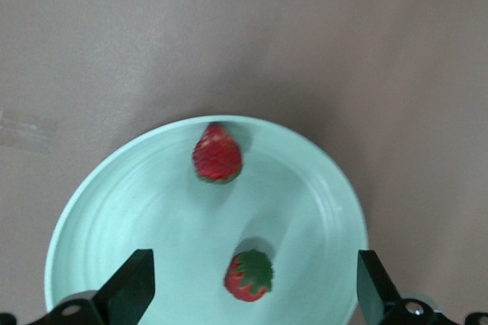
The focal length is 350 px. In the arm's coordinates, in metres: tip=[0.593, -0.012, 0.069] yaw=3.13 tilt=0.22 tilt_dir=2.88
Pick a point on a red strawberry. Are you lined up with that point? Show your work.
Red strawberry: at (217, 158)
Spot straight below the gripper: (240, 204)
Offset right in the picture ~ -0.014 m
Offset up in the picture ~ 0.039 m
Picture right, in the arm's axes = (cos(yaw), sin(yaw)) = (cos(3.13), sin(3.13)) = (-1.000, 0.012)
Picture up, in the arm's axes = (-sin(yaw), cos(yaw)) = (-0.012, -1.000)
Move = offset right * picture right + offset up * picture up = -0.014 * (-1.000, 0.012) + 0.039 * (-0.012, -1.000) = (0.014, -0.039) m
Target = tip + move = (0.593, -0.012) + (0.014, -0.039) = (0.607, -0.051) m
Distance to move = sqrt(0.014**2 + (-0.039)**2) = 0.041 m
Lined up (within 0.02 m)? 0.041 >= 0.02, so no
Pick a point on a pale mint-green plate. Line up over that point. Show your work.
Pale mint-green plate: at (290, 205)
Spot straight below the gripper: (240, 204)
Offset right in the picture ~ 0.035 m
Offset up in the picture ~ -0.004 m
Picture right, in the arm's axes = (cos(yaw), sin(yaw)) = (cos(3.13), sin(3.13)) = (-1.000, 0.012)
Picture up, in the arm's axes = (-sin(yaw), cos(yaw)) = (-0.012, -1.000)
Move = offset right * picture right + offset up * picture up = 0.035 * (-1.000, 0.012) + (-0.004) * (-0.012, -1.000) = (-0.035, 0.004) m
Target = tip + move = (0.593, -0.012) + (-0.035, 0.004) = (0.558, -0.008) m
Distance to move = sqrt((-0.035)**2 + 0.004**2) = 0.035 m
Lined up to begin with (within 0.02 m)? 0.035 >= 0.02, so no
